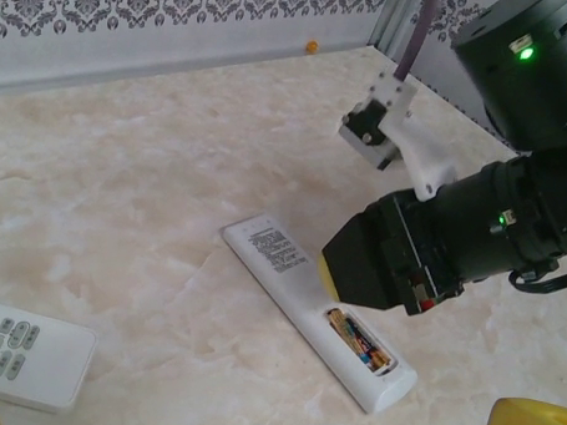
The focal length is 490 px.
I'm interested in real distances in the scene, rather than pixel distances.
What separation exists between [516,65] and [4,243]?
0.338 metres

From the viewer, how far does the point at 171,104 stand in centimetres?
53.3

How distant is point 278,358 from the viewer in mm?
347

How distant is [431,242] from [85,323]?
227 mm

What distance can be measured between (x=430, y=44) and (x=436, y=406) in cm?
62.9

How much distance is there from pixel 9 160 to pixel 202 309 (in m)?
0.216

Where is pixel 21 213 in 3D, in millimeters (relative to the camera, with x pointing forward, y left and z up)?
(366, 205, -1)

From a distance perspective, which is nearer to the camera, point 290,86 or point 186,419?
point 186,419

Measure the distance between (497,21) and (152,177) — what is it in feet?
1.020

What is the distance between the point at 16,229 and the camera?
1.163 ft

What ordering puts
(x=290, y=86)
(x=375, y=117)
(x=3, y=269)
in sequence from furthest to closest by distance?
(x=290, y=86) → (x=3, y=269) → (x=375, y=117)

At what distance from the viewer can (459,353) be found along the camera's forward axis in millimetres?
404

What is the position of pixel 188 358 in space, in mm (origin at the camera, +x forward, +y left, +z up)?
(325, 65, -99)

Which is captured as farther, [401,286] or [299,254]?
[299,254]

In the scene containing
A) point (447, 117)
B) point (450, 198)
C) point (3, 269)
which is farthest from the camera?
point (447, 117)

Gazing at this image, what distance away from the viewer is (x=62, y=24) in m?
0.500

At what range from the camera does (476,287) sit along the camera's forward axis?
0.468m

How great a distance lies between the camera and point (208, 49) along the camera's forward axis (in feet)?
2.137

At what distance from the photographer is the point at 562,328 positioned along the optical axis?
46.2 centimetres

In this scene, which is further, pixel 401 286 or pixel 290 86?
pixel 290 86

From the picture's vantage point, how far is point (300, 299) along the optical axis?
0.369 metres

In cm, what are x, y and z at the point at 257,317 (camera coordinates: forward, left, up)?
(36.7, 2.0, -7.9)

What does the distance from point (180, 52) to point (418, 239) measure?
46.3 centimetres
